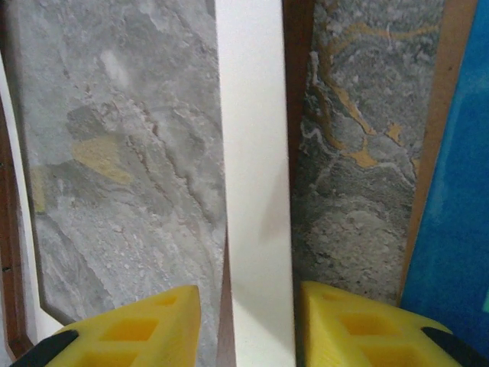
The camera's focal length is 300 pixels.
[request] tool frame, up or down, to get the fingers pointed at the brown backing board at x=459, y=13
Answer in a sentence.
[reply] In the gripper's own frame, pointing straight at the brown backing board at x=459, y=13 requires the gripper to move up.
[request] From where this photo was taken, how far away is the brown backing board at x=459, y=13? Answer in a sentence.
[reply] Seen from the camera, the brown backing board at x=459, y=13 lies at a depth of 66 millimeters.
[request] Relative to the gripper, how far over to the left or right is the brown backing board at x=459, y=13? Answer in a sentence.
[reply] I need to move sideways to line up with the brown backing board at x=459, y=13, and the move is 46 millimeters right.
